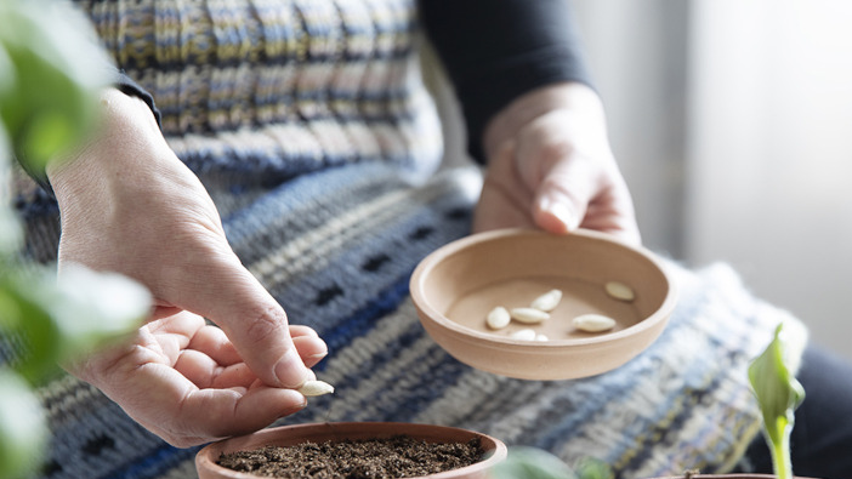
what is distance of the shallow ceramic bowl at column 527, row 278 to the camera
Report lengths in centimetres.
about 81.0 cm
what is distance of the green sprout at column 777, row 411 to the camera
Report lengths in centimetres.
about 56.0 cm
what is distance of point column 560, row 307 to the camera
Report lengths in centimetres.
about 78.7 cm
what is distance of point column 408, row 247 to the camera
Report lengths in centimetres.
about 84.6 cm
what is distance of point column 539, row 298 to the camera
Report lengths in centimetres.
about 78.9 cm
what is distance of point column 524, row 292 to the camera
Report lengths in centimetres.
about 79.8 cm
